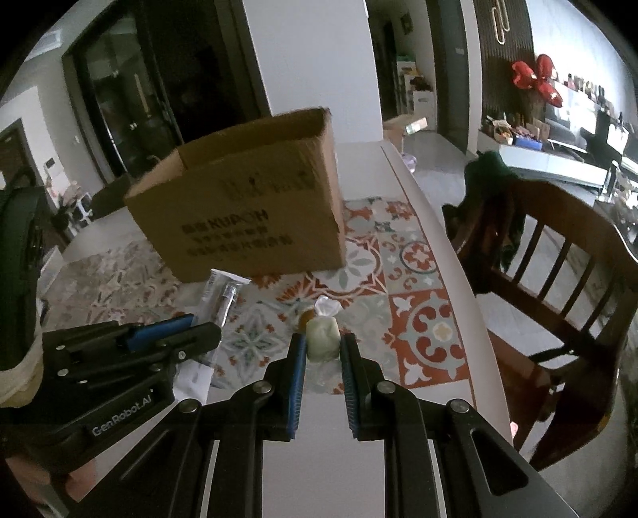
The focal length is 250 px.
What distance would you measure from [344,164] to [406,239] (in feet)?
0.873

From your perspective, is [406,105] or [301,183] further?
[406,105]

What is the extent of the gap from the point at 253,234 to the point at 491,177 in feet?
1.104

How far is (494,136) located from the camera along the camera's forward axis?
1.441 meters

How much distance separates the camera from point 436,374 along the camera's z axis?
0.581ft

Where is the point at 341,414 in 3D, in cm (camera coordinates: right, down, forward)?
(1.5, 11.0, 17.2)

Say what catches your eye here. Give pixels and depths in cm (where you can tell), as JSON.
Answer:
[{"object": "wooden chair", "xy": [538, 259]}, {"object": "small pale green wrapped sweet", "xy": [322, 333], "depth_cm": 12.1}]

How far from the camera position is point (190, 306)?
279mm

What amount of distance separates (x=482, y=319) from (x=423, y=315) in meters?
0.061

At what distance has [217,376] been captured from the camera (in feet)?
0.686

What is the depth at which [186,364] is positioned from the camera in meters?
0.140

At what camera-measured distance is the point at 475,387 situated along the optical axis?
0.523 ft

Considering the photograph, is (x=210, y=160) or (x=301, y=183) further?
(x=210, y=160)

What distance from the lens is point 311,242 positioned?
243 mm

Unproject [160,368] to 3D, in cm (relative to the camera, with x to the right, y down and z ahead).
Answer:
(-7.1, 4.1, 8.6)

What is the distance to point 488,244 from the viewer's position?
35.3 cm

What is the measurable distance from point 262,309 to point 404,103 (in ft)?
12.395

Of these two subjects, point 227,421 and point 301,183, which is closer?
point 227,421
